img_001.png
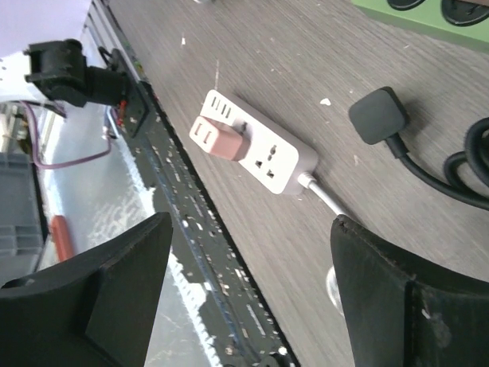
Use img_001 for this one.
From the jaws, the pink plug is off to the left as seen in the photo.
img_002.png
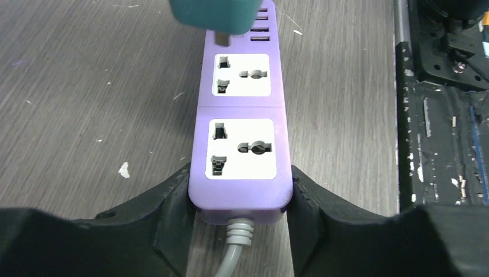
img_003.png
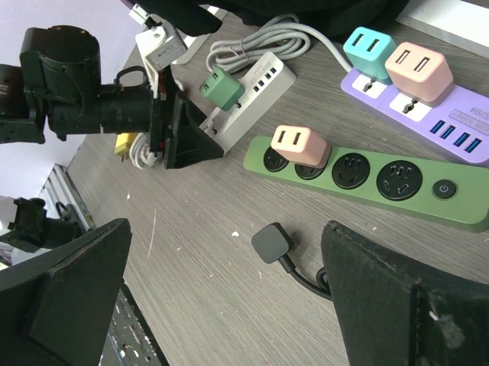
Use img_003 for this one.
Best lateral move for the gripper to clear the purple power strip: left.
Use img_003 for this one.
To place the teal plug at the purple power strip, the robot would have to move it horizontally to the right in the image.
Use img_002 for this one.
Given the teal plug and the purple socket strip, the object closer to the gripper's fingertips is the purple socket strip.
